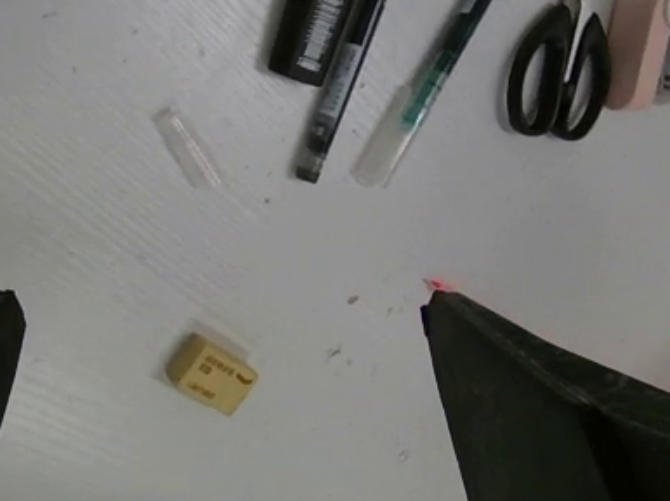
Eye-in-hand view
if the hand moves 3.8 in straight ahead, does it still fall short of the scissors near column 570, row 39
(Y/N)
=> Y.
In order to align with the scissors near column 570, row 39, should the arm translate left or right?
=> Right.
